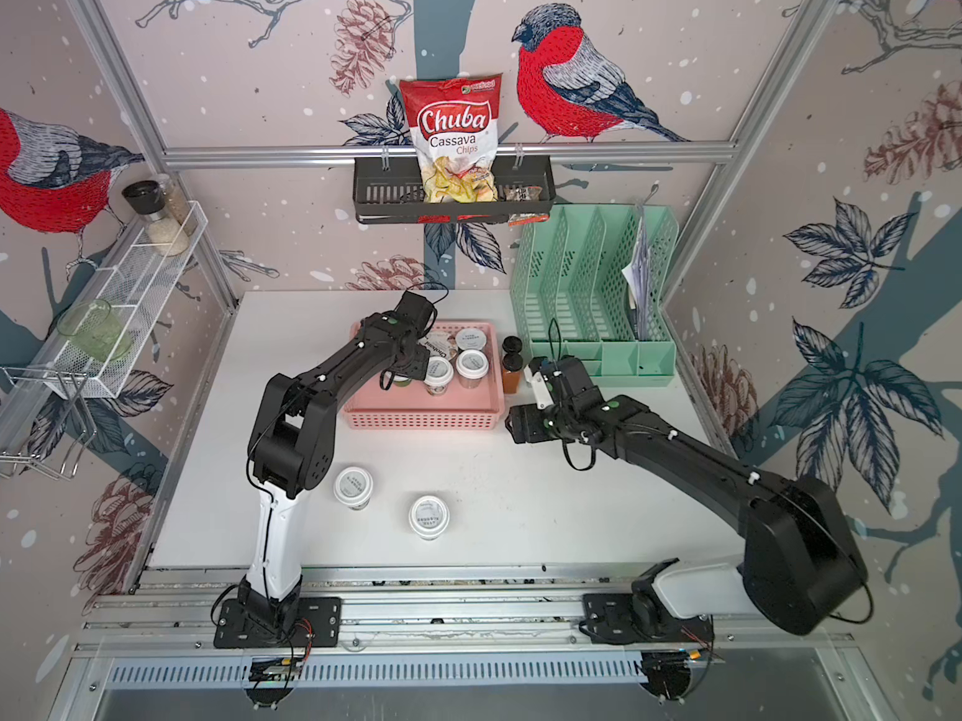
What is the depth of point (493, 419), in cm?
93.4
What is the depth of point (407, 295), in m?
0.81
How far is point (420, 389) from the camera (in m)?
1.04
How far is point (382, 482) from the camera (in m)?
0.91
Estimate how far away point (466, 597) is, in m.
0.78
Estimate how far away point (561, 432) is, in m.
0.73
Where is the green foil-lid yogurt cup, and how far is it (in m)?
(468, 339), 1.063 m
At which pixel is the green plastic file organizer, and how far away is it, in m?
(584, 281), 1.141 m
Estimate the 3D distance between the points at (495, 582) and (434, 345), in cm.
50.1
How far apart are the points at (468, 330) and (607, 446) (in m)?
0.51
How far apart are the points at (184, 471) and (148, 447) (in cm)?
9.3
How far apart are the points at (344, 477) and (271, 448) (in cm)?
30.9
